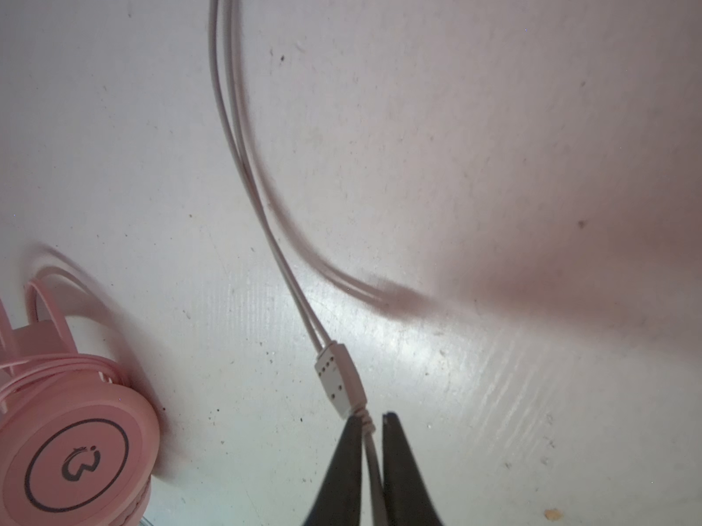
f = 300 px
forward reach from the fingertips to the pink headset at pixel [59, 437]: 7 centimetres.
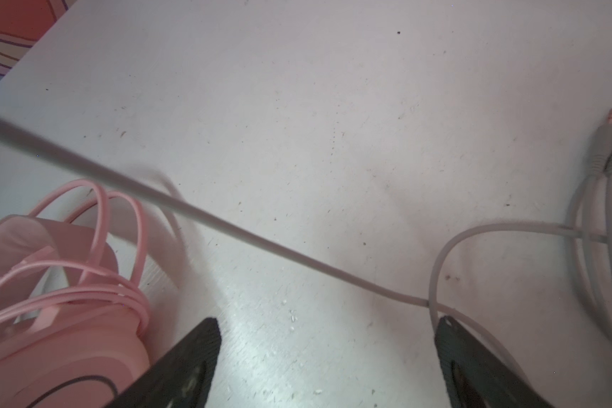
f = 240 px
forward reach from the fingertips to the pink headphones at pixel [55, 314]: 3 centimetres.
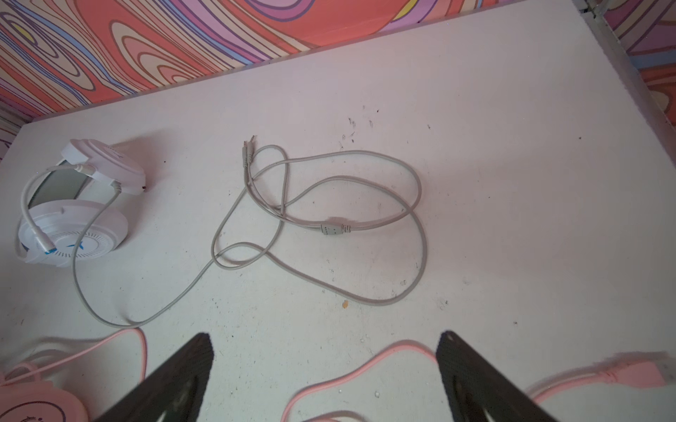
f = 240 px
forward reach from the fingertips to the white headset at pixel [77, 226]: 19 centimetres.
